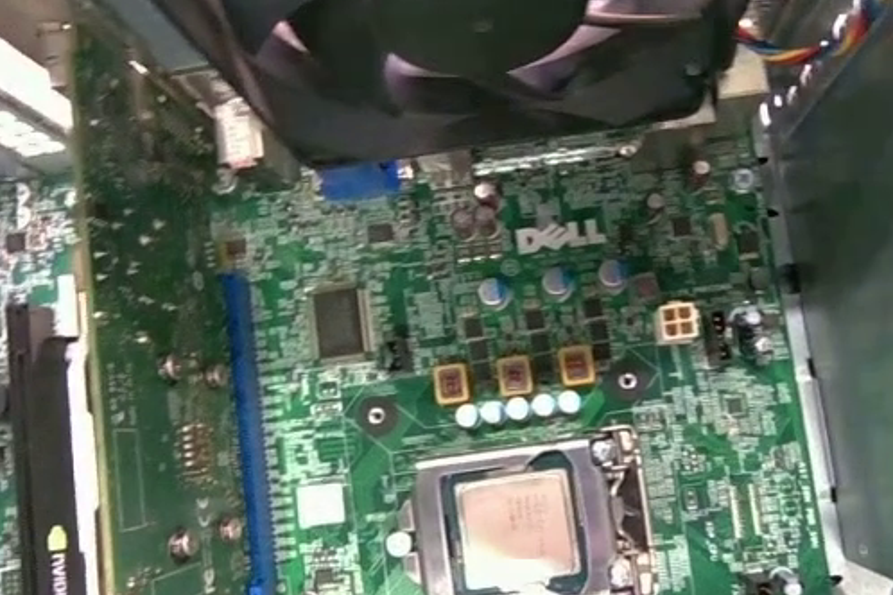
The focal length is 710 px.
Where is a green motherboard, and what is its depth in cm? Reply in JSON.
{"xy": [508, 344], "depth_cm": 21.3}
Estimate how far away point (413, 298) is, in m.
0.215
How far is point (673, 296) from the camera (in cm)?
21.4
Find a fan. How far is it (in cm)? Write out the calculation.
Pixel: (381, 43)
Opposite edges: (205, 46), (732, 46)
Span in the image = 732 - 205 = 527 px
Physical span ~ 9.6 cm
Depth = focal length * physical span / span in the image = 710 * 9.6 / 527 = 12.9 cm
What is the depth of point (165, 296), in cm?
17.1
